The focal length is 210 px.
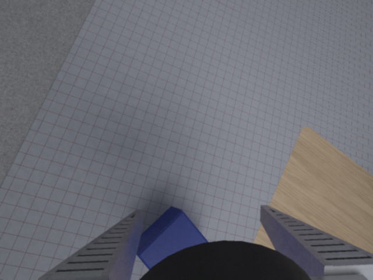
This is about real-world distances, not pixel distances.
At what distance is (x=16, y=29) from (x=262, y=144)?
50.30 inches

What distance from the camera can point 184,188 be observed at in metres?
0.200

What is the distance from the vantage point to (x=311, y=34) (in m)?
0.292

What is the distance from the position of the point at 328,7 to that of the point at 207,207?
337 millimetres

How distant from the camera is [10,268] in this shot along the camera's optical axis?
0.501 ft

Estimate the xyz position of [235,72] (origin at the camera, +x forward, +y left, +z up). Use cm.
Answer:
(24.3, -5.5, 7.6)

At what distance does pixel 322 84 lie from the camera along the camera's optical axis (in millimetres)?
278

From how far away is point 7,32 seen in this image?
0.991 m

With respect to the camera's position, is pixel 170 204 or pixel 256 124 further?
pixel 256 124

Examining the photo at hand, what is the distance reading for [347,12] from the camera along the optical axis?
1.063ft

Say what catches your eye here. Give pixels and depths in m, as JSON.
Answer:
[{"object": "cube", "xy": [167, 236], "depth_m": 0.148}]

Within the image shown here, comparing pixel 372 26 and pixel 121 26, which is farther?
pixel 372 26

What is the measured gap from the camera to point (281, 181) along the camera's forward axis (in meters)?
0.230

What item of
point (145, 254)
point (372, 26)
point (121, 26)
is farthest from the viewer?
point (372, 26)

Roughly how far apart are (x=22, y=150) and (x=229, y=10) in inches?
10.30

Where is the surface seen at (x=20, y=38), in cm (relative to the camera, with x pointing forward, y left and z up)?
(100.1, 77.2, 47.4)

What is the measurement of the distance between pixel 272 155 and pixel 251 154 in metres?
0.027

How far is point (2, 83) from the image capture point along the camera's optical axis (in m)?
0.941
